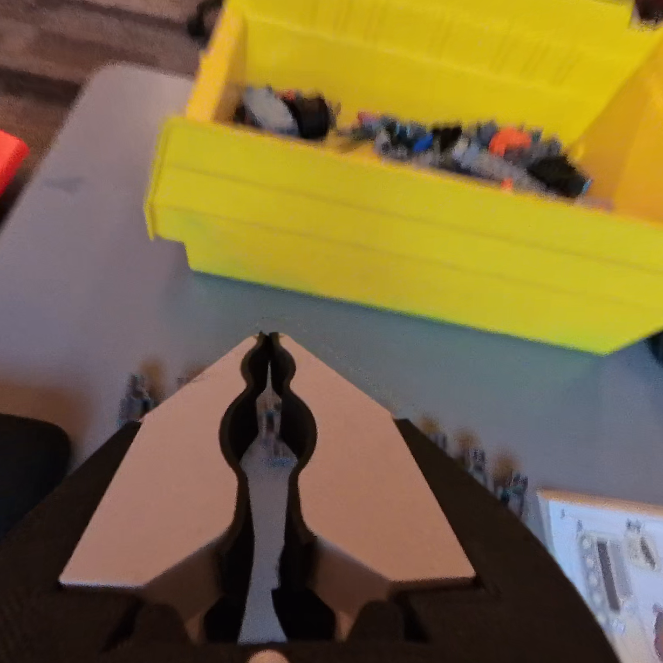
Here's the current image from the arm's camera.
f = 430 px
Pixel <252, 636> appears at a camera distance of 16.2 centimetres.
Pixel <402, 592> appears at a camera distance of 6.1 centimetres.
Pixel <582, 546> appears at a camera distance of 22.1 centimetres.
